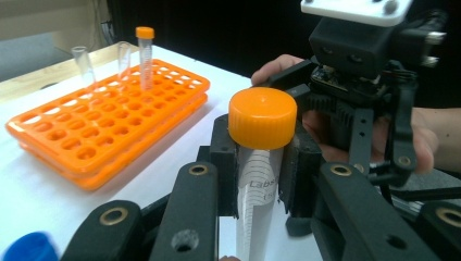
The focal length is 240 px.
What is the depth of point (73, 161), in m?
0.229
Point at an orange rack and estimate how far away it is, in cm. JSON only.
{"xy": [87, 133], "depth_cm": 26.5}
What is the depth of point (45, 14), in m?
1.396
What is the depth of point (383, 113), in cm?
14.9
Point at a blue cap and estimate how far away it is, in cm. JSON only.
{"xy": [33, 248], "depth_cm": 20.8}
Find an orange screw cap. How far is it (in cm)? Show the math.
Position in the image: (263, 108)
Opposite edges: (228, 118), (295, 118)
Apparent span = 295 - 228 = 67 px
Physical span ~ 2.4 cm
Distance = focal length * physical span / apparent span = 240 * 2.4 / 67 = 8.6 cm
